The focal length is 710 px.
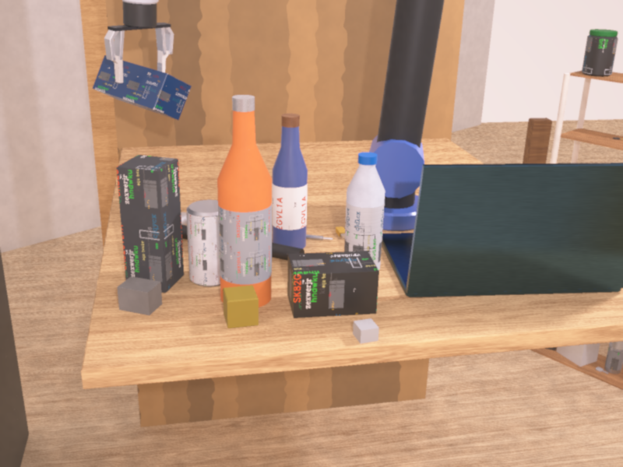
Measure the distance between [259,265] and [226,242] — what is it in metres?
0.058

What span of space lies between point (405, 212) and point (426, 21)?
0.341 metres

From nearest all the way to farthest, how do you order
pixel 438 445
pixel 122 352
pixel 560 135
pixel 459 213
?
pixel 122 352
pixel 459 213
pixel 438 445
pixel 560 135

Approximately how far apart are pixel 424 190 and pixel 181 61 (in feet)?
3.247

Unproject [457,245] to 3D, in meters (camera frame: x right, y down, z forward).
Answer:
(0.212, 0.018, 1.038)

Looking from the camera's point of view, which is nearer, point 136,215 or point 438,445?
point 136,215

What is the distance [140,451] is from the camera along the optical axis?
2.042m

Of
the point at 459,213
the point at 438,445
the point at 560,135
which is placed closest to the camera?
the point at 459,213

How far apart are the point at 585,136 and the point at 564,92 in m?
0.167

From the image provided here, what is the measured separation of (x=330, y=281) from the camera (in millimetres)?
999

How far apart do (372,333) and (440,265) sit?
171 millimetres

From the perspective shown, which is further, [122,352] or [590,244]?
[590,244]

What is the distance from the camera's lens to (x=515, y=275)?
1.076 m

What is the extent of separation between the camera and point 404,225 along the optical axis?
1.324 m

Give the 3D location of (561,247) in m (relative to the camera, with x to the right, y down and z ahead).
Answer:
(0.369, 0.020, 1.057)

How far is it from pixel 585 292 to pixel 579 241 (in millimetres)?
98

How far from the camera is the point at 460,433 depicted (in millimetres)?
2153

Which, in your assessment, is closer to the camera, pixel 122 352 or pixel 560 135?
pixel 122 352

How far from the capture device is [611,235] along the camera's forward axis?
1055 millimetres

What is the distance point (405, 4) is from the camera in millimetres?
1212

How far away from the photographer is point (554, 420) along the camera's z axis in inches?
87.41

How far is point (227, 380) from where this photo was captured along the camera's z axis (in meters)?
2.142

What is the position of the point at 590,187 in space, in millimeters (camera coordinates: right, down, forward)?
(394, -65, 1007)
